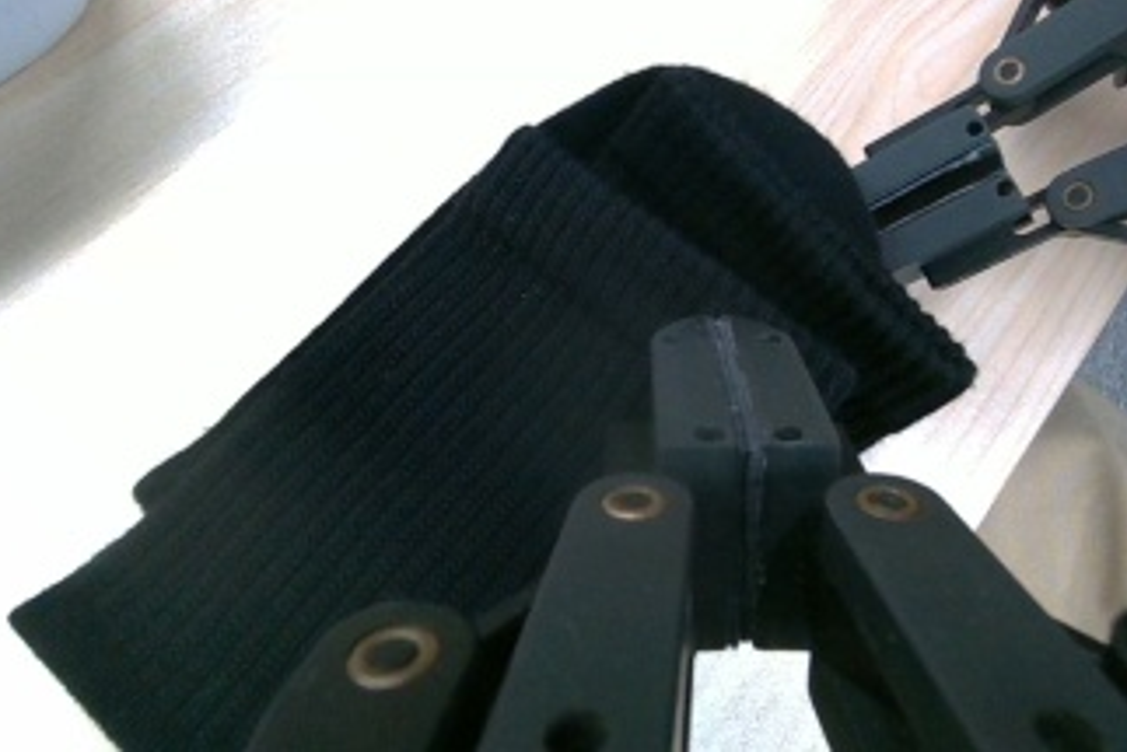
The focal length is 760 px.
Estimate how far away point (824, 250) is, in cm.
12.8
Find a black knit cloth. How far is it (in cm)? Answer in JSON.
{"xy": [376, 487], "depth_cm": 11.6}
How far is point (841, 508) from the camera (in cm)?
6.9
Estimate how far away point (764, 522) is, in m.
0.079
